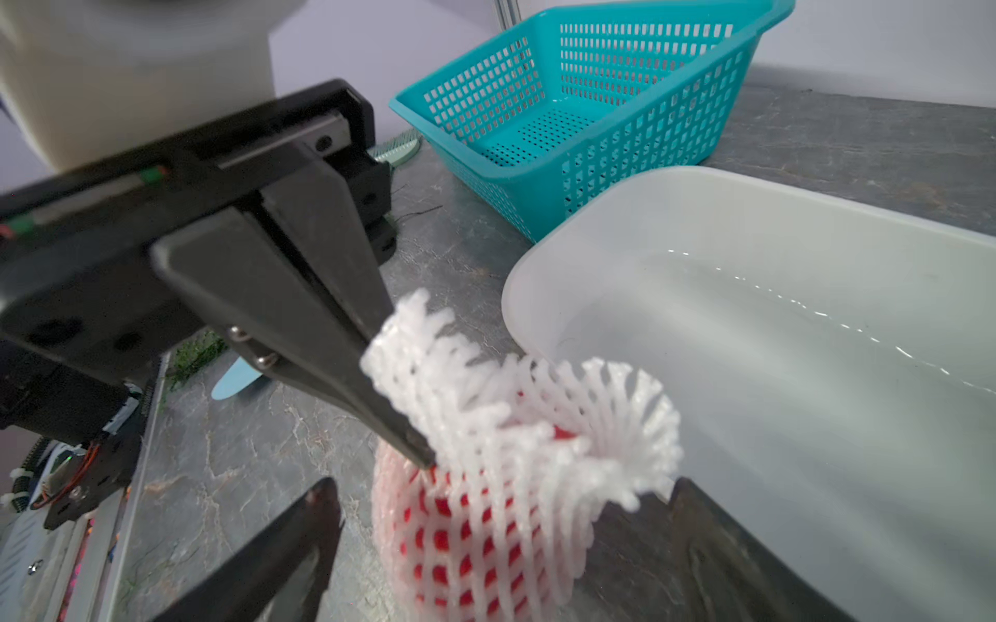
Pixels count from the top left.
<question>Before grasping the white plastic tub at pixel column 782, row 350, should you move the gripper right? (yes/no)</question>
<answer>yes</answer>
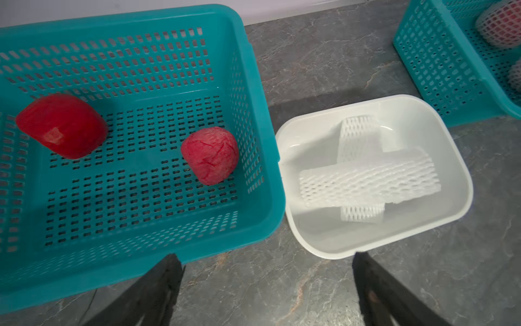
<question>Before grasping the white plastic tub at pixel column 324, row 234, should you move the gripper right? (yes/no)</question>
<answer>yes</answer>
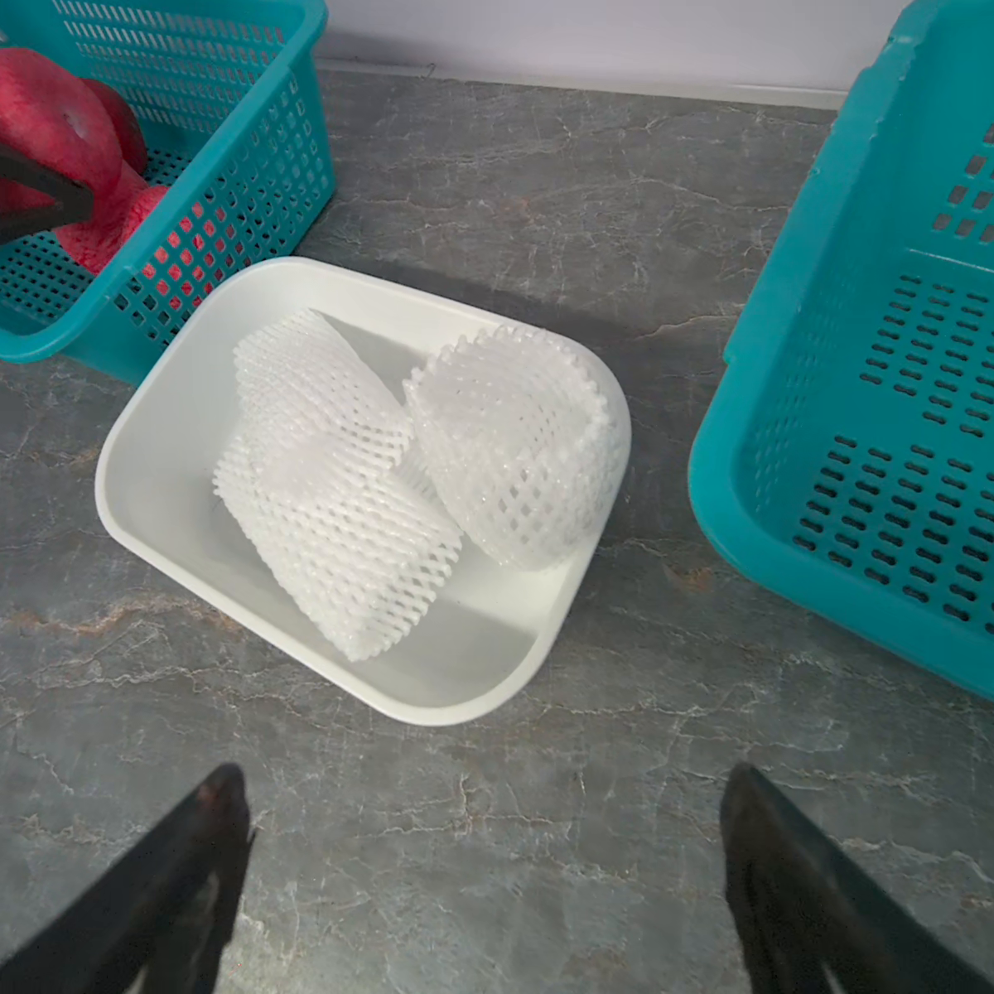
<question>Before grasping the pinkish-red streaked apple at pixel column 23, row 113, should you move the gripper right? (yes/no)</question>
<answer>no</answer>
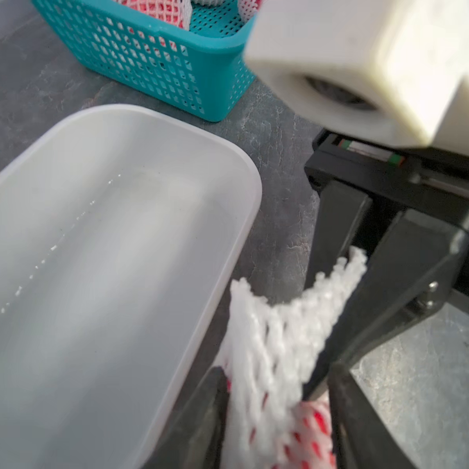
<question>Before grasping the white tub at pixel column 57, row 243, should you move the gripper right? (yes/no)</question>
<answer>no</answer>
